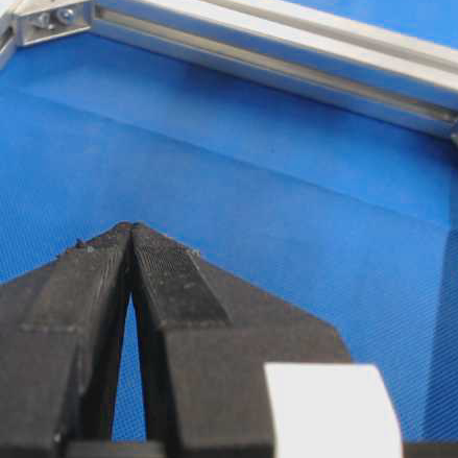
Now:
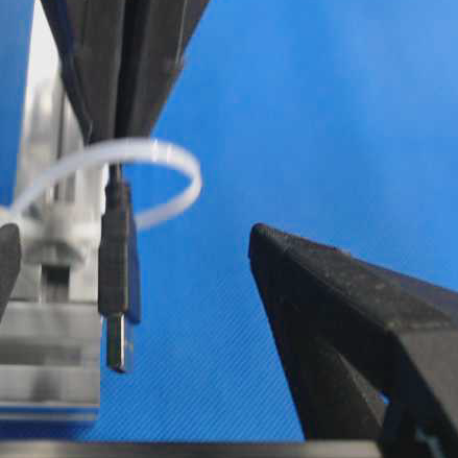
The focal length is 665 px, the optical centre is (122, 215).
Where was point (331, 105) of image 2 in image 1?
out of view
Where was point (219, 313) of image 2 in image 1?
out of view
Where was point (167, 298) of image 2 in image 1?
out of view
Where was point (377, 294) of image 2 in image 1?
on the gripper
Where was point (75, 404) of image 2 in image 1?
out of view
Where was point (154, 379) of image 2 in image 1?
out of view
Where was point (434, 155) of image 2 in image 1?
out of view
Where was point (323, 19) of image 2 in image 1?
out of view
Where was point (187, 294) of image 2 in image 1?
out of view
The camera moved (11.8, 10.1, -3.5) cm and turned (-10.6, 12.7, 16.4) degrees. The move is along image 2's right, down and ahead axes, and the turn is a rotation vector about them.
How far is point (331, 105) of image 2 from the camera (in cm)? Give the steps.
Same point in image 1: out of view, so can't triangulate
Depth ~ 26.8 cm
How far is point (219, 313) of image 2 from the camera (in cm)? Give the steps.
Same point in image 1: out of view, so can't triangulate
Depth ~ 22.1 cm
